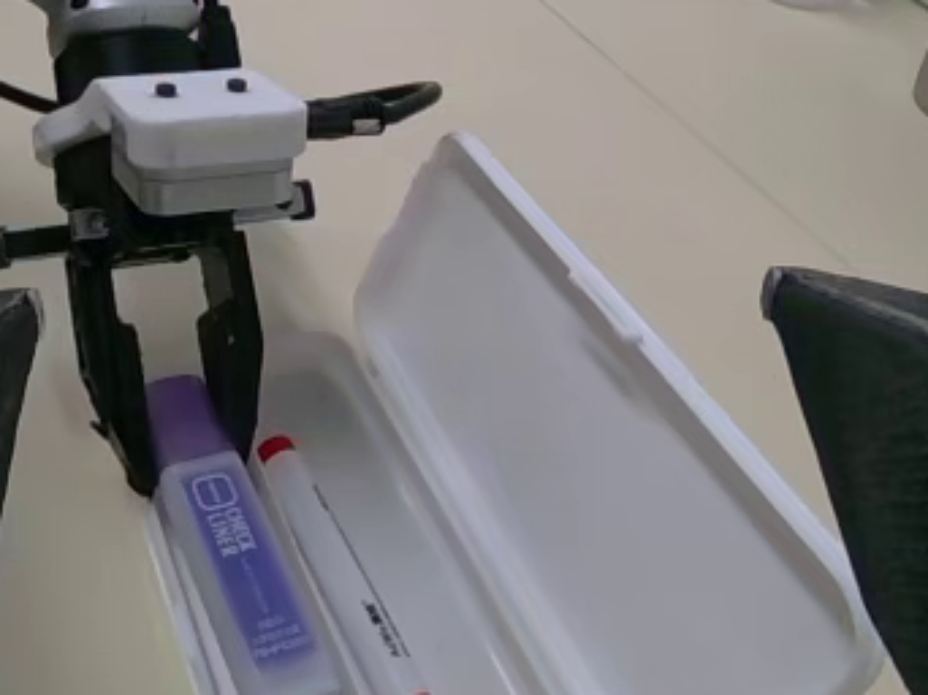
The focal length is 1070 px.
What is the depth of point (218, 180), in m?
0.292
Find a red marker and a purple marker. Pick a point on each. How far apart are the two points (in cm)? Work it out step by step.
Red marker: at (381, 650), depth: about 29.7 cm
Purple marker: at (253, 595), depth: about 30.2 cm
Offset across the image: about 3.8 cm
Depth offset = 30.2 - 29.7 = 0.5 cm
Total distance = sqrt(offset across the image^2 + depth offset^2) = sqrt(3.8^2 + 0.5^2) = 3.8 cm
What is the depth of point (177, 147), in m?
0.278
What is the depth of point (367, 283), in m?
0.392
